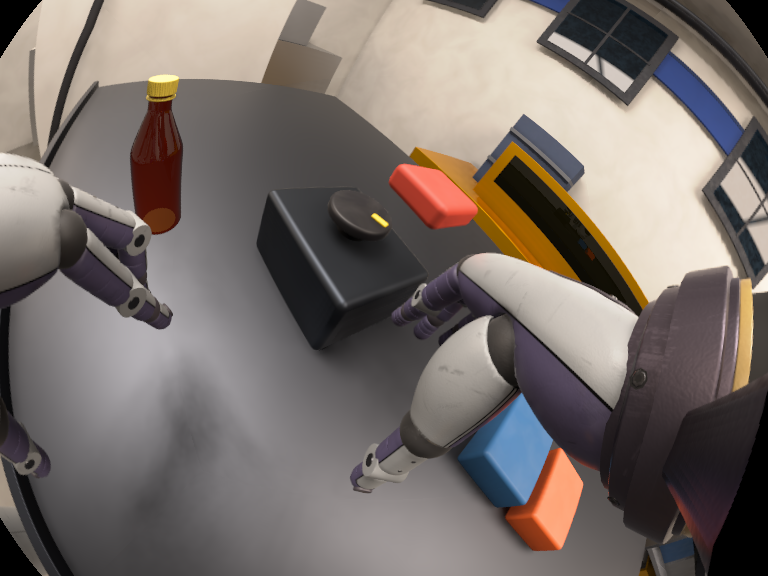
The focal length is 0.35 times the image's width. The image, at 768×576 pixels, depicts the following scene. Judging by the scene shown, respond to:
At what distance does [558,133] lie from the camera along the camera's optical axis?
4.776 ft

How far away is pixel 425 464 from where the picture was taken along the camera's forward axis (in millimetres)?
246

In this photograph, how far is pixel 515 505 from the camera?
0.214m

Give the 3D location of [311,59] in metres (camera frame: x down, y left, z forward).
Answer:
(-1.935, 0.614, 1.648)

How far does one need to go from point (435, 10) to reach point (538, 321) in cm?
320.4

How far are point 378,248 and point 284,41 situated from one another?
90.65 inches

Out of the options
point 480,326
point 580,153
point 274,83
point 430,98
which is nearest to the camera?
point 480,326

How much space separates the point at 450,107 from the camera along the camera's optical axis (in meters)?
1.960

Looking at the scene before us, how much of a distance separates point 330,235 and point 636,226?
6.864 feet

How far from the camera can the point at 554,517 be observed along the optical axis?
0.668 feet

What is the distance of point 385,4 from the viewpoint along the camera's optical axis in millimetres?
1849

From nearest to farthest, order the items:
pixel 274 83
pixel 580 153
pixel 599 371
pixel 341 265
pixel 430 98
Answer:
pixel 599 371 → pixel 341 265 → pixel 580 153 → pixel 274 83 → pixel 430 98

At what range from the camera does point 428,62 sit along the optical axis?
6.289 feet

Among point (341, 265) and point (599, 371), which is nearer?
point (599, 371)

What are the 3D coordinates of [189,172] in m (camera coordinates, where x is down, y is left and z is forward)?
(-0.183, 0.309, 0.323)

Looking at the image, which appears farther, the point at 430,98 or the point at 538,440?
the point at 430,98

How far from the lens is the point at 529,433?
275 millimetres

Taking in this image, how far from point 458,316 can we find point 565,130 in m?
1.954

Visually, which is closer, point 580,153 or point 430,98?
point 580,153

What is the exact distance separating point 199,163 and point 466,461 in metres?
0.578

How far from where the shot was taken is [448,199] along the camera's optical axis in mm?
178

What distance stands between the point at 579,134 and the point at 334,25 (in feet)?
8.657

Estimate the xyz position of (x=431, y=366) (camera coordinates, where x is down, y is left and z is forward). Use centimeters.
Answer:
(2.7, -1.6, 9.0)
